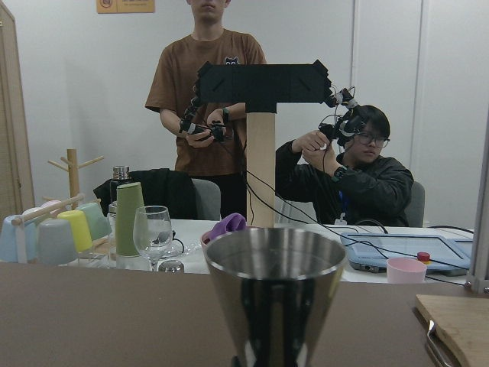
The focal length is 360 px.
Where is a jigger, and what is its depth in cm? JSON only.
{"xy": [277, 287], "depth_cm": 19.9}
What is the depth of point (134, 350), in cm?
41.6
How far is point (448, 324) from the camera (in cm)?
44.1
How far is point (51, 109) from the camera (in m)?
2.495
